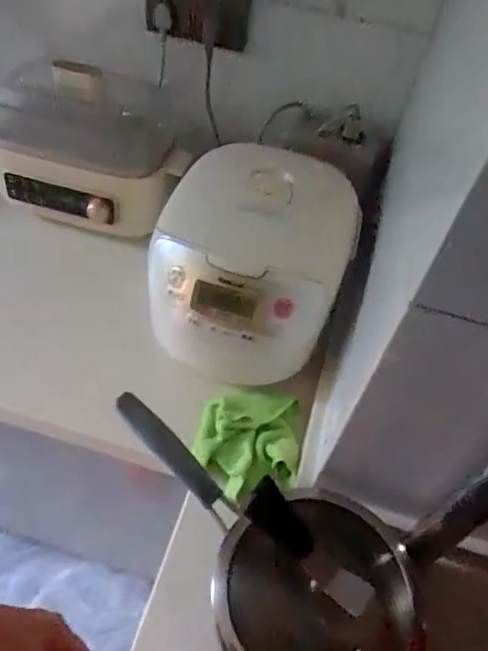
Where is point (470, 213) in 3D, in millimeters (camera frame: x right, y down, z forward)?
(134, -66, 295)

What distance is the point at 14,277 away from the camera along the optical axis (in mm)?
961

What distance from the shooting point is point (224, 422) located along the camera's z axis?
64.2 centimetres

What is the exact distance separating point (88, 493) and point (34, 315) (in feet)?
1.64

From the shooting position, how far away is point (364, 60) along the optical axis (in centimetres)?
91.5

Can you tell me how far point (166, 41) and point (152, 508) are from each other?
1.06m

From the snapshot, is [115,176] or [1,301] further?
[1,301]

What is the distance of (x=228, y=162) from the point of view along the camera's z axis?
0.71m

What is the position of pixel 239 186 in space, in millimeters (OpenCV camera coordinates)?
(-7, -205, 734)

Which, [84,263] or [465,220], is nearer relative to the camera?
[465,220]

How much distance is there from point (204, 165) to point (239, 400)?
324 millimetres

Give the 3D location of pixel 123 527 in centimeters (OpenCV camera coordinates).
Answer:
(-30.9, 51.7, 127.6)

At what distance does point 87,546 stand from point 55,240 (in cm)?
79.2

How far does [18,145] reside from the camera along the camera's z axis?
791 millimetres

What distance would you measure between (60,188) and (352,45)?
21.79 inches

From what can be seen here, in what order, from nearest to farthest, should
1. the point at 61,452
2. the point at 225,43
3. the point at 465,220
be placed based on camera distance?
the point at 465,220, the point at 225,43, the point at 61,452

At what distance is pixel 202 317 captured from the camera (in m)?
0.60

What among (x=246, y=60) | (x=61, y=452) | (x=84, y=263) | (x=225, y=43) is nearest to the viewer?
(x=225, y=43)

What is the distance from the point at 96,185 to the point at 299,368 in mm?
446

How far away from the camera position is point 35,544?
1.24 m

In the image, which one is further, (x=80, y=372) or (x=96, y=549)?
(x=96, y=549)

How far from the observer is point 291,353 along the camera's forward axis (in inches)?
25.85

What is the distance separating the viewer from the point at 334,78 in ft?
3.00
